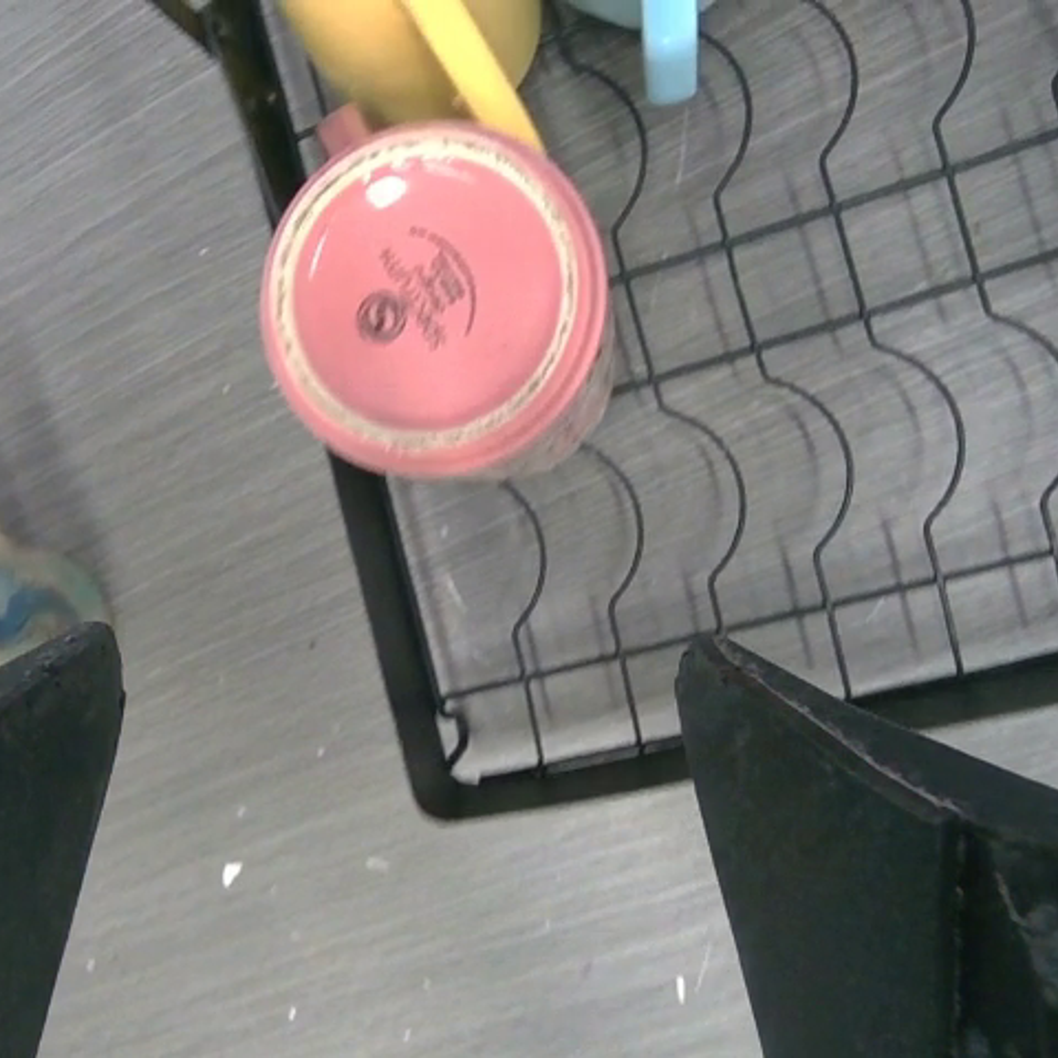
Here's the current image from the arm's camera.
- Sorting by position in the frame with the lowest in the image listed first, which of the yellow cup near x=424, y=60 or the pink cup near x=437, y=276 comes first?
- The pink cup
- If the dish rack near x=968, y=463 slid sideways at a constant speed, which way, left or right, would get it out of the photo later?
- Left
